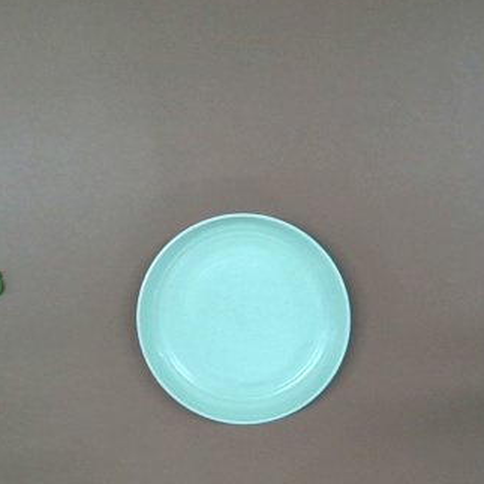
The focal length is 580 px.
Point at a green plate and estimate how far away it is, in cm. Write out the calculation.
Location: (242, 318)
Edges: (168, 243), (319, 393)
Size in the image = sqrt((319 - 168)**2 + (393 - 243)**2) = 213 px
Real size ~ 19.9 cm
Depth = focal length * real size / size in the image = 580 * 19.9 / 213 = 54.2 cm
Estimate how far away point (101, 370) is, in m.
0.57
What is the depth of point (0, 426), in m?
0.59
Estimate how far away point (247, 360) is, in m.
0.56
